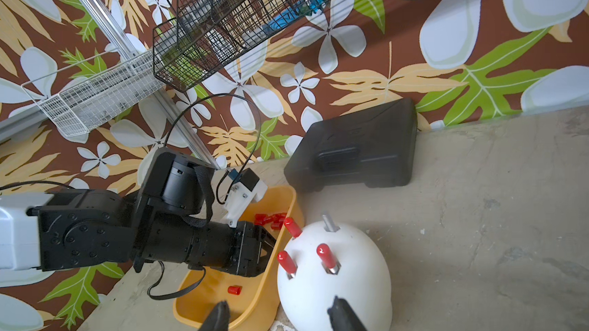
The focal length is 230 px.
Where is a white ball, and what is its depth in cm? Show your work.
Location: (308, 292)
Edges: (279, 292), (390, 277)
Size in the image = √((390 - 279)² + (292 - 277)²) = 112 px
True size ≈ 10.6 cm
Distance = focal length × true size / size in the image = 230 × 10.6 / 112 = 21.8 cm
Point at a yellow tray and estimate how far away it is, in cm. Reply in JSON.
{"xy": [253, 306], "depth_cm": 27.5}
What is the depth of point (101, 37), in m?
0.671
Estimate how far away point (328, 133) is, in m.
0.502
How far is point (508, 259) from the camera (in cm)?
24.3
